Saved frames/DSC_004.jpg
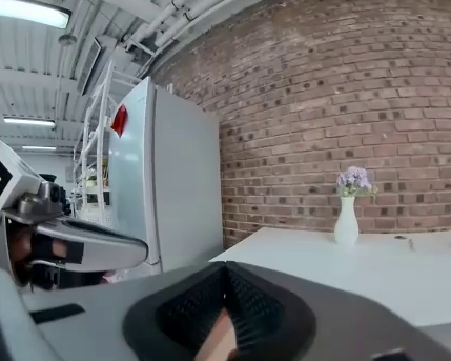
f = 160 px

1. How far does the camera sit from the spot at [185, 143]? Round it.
About 81 cm.
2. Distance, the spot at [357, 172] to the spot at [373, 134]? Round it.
About 31 cm.
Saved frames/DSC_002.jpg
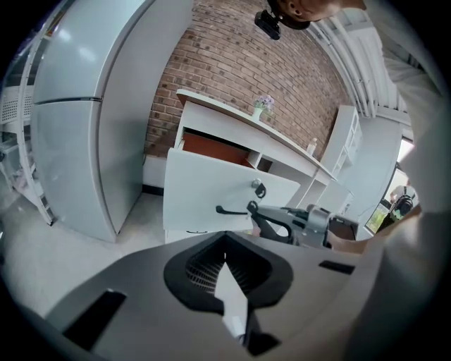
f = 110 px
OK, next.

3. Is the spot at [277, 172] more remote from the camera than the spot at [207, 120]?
Yes.
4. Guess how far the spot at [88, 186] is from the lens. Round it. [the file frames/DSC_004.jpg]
About 125 cm.
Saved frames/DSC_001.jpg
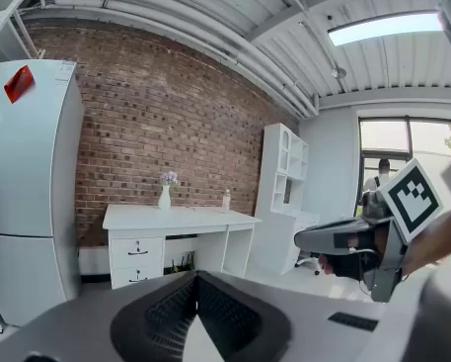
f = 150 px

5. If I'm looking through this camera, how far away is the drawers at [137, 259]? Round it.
About 68 cm.
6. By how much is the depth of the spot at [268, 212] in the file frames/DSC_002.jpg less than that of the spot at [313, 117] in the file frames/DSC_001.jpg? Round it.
262 cm.
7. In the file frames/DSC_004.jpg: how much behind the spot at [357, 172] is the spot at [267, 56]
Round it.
About 41 cm.
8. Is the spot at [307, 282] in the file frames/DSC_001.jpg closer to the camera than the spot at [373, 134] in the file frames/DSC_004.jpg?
No.
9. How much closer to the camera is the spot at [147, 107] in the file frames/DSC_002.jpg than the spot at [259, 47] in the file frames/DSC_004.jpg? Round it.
43 cm.
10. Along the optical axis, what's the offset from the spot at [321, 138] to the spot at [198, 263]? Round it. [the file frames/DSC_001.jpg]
About -137 cm.
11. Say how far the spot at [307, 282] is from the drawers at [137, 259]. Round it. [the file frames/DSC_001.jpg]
About 188 cm.
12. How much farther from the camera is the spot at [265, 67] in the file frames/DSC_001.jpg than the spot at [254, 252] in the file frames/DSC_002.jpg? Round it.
177 cm.
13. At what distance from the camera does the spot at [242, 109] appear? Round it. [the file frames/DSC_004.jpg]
About 103 cm.
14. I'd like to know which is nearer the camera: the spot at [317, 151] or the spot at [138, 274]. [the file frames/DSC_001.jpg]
The spot at [138, 274].
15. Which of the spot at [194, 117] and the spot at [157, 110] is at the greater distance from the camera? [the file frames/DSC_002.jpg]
The spot at [157, 110].
